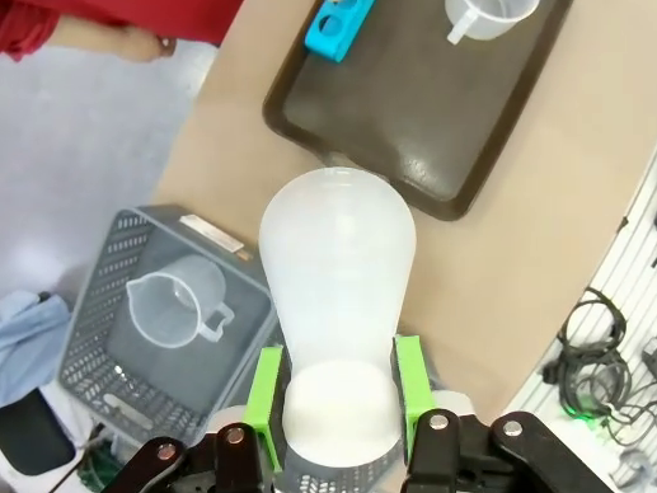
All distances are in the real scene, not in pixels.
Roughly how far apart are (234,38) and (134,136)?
1.137 meters

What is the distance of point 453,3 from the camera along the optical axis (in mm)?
468

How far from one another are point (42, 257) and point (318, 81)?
1.652m

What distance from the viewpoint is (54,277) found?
169.7 cm

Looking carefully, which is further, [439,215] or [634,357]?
[634,357]

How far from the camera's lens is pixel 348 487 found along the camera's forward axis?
0.595 metres

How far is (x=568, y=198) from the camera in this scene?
56.5 cm

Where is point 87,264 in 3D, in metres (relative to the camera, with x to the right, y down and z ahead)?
(-0.958, 0.075, 1.665)

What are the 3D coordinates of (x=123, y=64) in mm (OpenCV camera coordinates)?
(-738, -668, 1479)

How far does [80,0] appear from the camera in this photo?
46.3cm

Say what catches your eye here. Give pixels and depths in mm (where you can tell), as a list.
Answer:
- clear handled beaker (176,308)
- dark brown handled tray (450,159): 566 mm
- grey mesh basket (108,313)
- white translucent conical flask (334,263): 173 mm

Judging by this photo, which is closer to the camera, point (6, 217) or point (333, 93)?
point (333, 93)

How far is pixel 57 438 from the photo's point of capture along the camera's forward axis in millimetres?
1364

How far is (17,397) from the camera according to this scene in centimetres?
125.9

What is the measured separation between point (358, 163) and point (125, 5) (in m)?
0.388

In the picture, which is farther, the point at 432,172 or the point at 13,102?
the point at 13,102

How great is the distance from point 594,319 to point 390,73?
557 millimetres

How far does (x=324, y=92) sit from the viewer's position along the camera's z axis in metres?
0.563
